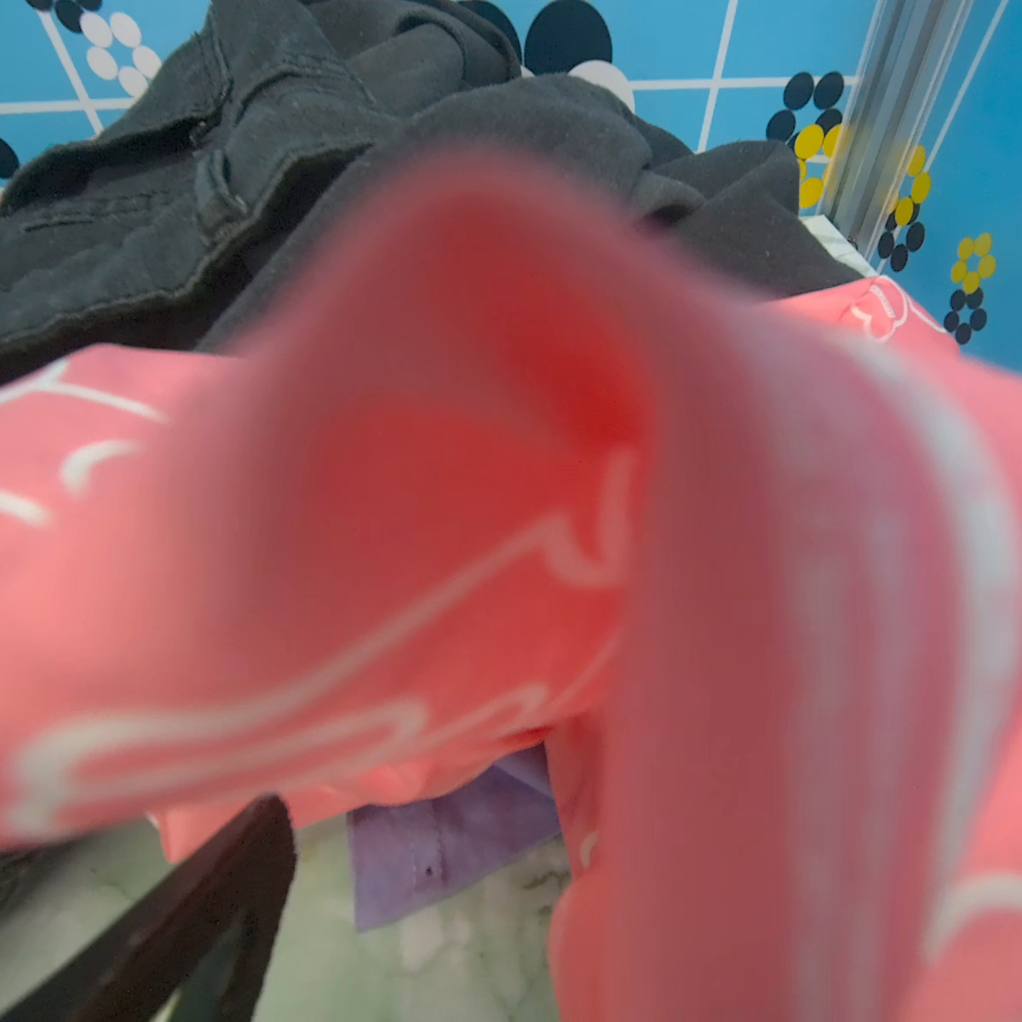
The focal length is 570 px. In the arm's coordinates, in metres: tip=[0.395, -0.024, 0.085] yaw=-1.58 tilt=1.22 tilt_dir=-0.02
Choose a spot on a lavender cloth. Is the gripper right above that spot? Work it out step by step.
Lavender cloth: at (427, 846)
Spot straight below the gripper: (552, 909)
Offset right in the picture ≈ -0.034 m
Offset up in the picture ≈ 0.014 m
Picture right, in the arm's axes = (cos(yaw), sin(yaw)) = (cos(-1.58), sin(-1.58)) = (-0.009, -1.000)
Picture up, in the arm's axes = (-sin(yaw), cos(yaw)) = (1.000, -0.009)
Move = offset right × picture right + offset up × picture up = -0.034 × (-0.009, -1.000) + 0.014 × (1.000, -0.009) = (0.014, 0.034) m
New position = tip + move = (0.395, -0.024) + (0.014, 0.034) = (0.409, 0.010) m
Length of the move = √(0.014² + 0.034²) = 0.037 m
Lined up (within 0.02 m)? 0.037 ≥ 0.02, so no
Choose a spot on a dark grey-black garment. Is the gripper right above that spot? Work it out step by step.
Dark grey-black garment: at (335, 108)
Spot straight below the gripper: (552, 909)
Offset right in the picture ≈ -0.058 m
Offset up in the picture ≈ 0.145 m
Picture right, in the arm's axes = (cos(yaw), sin(yaw)) = (cos(-1.58), sin(-1.58)) = (-0.009, -1.000)
Picture up, in the arm's axes = (-sin(yaw), cos(yaw)) = (1.000, -0.009)
Move = offset right × picture right + offset up × picture up = -0.058 × (-0.009, -1.000) + 0.145 × (1.000, -0.009) = (0.146, 0.057) m
New position = tip + move = (0.395, -0.024) + (0.146, 0.057) = (0.541, 0.033) m
Length of the move = √(0.146² + 0.057²) = 0.157 m
Lined up (within 0.02 m)? 0.157 ≥ 0.02, so no
